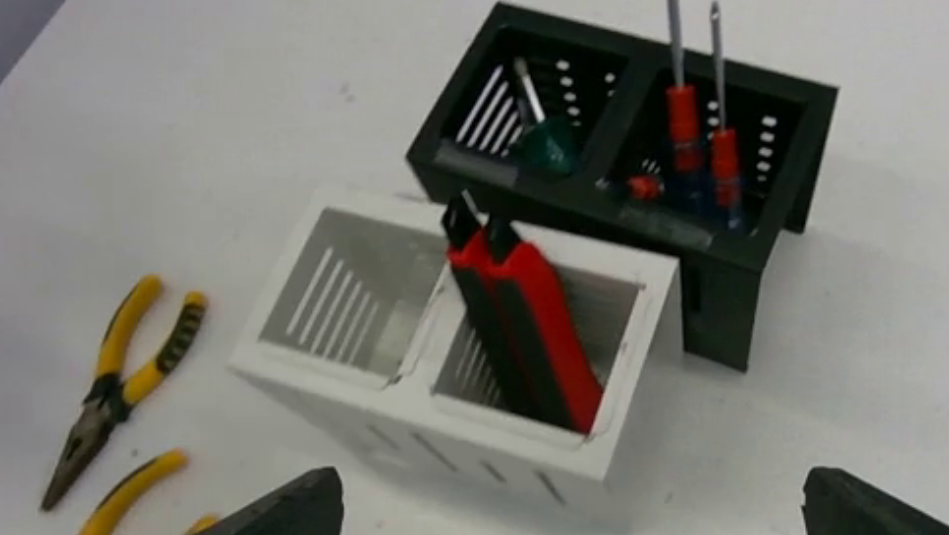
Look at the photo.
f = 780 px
lateral correction for the black container seen at (602, 81):
right
axial distance tip to the white slotted container seen at (358, 337):
21 cm
the white slotted container seen at (358, 337) L/R:
left
the black container seen at (602, 81) depth (from camera):
41 cm
